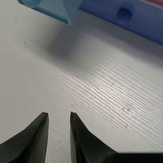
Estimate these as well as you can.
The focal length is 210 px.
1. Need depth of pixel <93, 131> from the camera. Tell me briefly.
Pixel <93, 131> sits about 27.7 centimetres away.
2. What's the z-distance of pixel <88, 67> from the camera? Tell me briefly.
30.2 centimetres or so.
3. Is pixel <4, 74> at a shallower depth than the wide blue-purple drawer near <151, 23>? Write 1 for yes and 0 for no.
0
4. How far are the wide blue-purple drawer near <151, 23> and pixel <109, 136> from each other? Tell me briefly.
Estimated: 15.4 centimetres.
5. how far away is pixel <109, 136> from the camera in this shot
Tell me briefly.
It's about 27.2 centimetres away.
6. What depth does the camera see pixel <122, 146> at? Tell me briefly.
Roughly 26.7 centimetres.
